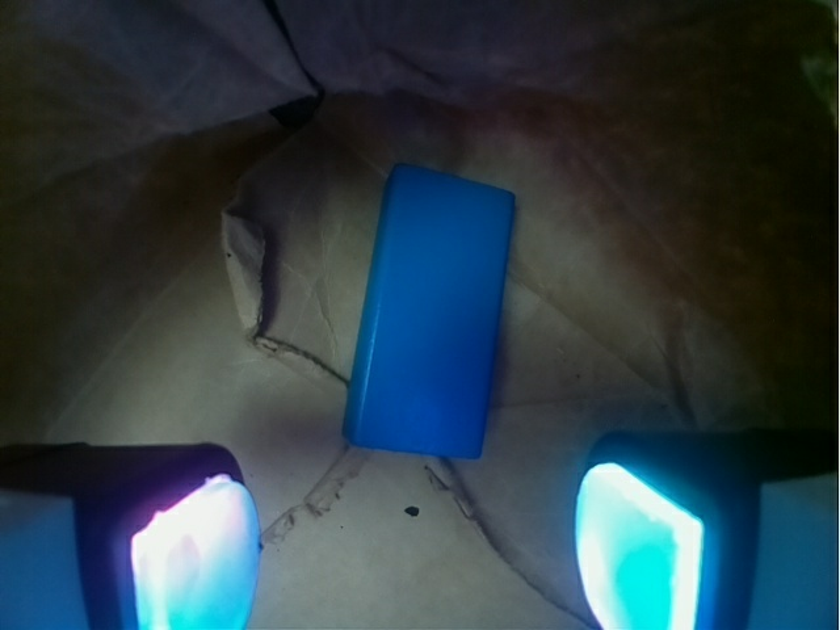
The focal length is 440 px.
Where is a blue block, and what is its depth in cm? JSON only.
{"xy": [431, 310], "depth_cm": 9.3}
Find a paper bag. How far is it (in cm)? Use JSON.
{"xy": [630, 158], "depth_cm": 11.5}
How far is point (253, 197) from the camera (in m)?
0.11
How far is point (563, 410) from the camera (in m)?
0.11
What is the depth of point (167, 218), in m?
0.11
